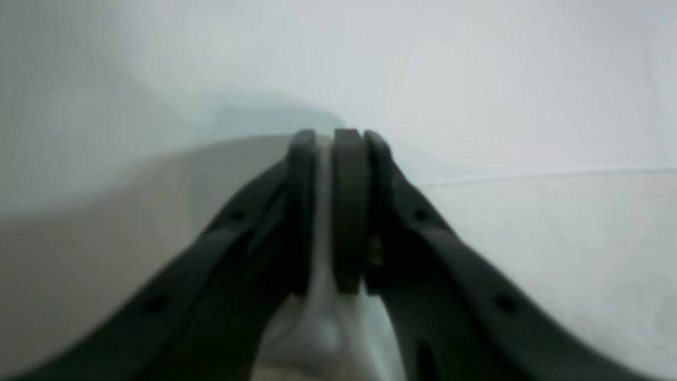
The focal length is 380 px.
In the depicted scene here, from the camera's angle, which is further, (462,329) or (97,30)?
(97,30)

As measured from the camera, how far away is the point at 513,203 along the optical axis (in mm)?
118

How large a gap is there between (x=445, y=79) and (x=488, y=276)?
0.216ft

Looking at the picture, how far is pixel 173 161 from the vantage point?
0.417ft

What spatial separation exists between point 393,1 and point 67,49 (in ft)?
0.358

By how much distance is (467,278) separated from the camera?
68 mm

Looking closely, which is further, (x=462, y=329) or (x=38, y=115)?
(x=38, y=115)

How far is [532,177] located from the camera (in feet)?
0.381

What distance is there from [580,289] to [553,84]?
0.063 metres

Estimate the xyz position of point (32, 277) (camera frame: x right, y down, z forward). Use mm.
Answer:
(-112, 32, 139)

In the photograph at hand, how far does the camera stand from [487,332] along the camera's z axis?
2.28 inches

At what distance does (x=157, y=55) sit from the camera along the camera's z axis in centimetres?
12.3

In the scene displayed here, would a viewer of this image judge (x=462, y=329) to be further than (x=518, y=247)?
No

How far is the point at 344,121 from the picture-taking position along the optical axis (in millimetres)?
120

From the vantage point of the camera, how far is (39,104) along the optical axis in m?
0.130

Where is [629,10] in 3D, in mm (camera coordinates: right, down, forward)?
(82, -51, 105)

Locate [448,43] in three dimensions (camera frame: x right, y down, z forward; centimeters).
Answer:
(3.3, -4.4, 11.2)

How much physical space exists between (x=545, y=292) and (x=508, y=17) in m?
0.084

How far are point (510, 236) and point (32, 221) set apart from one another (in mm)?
164

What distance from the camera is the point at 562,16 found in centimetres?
10.7

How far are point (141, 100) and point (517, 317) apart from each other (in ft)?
0.406
